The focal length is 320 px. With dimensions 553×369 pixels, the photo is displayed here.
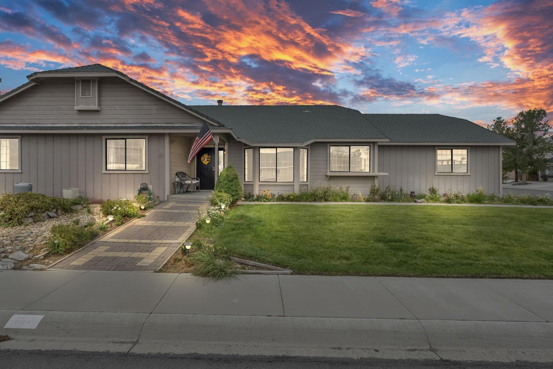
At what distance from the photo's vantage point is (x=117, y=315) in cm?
412

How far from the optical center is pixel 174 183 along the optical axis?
14427 mm

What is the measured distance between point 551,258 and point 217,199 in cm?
941

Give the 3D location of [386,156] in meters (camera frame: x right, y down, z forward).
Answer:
(6.13, -1.58, 18.13)

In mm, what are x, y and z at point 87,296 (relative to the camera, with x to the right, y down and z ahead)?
(-2874, 1695, 4716)

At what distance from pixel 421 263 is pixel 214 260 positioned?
13.8ft

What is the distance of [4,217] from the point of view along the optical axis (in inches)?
355

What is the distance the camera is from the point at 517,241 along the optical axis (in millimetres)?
8379

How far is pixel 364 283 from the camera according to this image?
559 centimetres

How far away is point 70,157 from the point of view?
13523mm

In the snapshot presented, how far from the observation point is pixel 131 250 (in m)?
7.28

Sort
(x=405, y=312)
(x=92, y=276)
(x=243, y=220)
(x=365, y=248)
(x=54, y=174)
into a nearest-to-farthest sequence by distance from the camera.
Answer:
(x=405, y=312) → (x=92, y=276) → (x=365, y=248) → (x=243, y=220) → (x=54, y=174)

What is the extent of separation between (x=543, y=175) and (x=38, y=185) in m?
59.6

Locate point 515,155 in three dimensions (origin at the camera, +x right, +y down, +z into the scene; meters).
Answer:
(29.36, -3.68, 40.51)

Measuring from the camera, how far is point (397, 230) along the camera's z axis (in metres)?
9.16

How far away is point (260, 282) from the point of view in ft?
18.1

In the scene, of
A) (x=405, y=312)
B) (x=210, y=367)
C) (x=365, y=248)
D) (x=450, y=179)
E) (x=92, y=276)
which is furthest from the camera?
(x=450, y=179)

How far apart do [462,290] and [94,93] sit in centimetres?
1505

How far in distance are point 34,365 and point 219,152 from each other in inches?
589

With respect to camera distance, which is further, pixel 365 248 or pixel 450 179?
pixel 450 179

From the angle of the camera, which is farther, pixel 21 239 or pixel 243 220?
pixel 243 220

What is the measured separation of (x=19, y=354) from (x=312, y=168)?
14556mm

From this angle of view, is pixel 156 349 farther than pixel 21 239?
No
